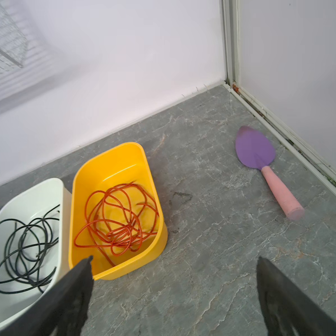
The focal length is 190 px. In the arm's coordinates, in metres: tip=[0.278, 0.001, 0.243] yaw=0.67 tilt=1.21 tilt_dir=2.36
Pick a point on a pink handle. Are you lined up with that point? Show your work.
Pink handle: pixel (282, 191)
Going straight down, the gripper lands at: (222, 314)
Error right in the image ≈ 0.123 m
Error up in the image ≈ 0.140 m
Image right, in the arm's axes = (cos(yaw), sin(yaw)) = (cos(0.67), sin(0.67)) = (0.784, 0.621)
Image up, in the arm's axes = (-sin(yaw), cos(yaw)) = (-0.621, 0.784)
Move = error right × image right + error up × image up = 0.123 × (0.784, 0.621) + 0.140 × (-0.621, 0.784) = (0.009, 0.186) m
Goal = tip + move = (0.278, 0.001) + (0.009, 0.186) = (0.287, 0.187) m
Length of the move = √(0.009² + 0.186²) = 0.186 m
Lined up (within 0.02 m)? 0.186 ≥ 0.02, so no
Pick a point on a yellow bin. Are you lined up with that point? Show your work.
Yellow bin: pixel (117, 162)
Going straight down, the gripper lands at: (222, 314)
Error right in the image ≈ -0.194 m
Error up in the image ≈ 0.272 m
Image right, in the arm's axes = (cos(yaw), sin(yaw)) = (cos(0.67), sin(0.67)) = (0.784, 0.621)
Image up, in the arm's axes = (-sin(yaw), cos(yaw)) = (-0.621, 0.784)
Move = error right × image right + error up × image up = -0.194 × (0.784, 0.621) + 0.272 × (-0.621, 0.784) = (-0.321, 0.093) m
Goal = tip + move = (0.278, 0.001) + (-0.321, 0.093) = (-0.043, 0.094) m
Length of the move = √((-0.321)² + 0.093²) = 0.334 m
Lined up (within 0.02 m)? 0.334 ≥ 0.02, so no
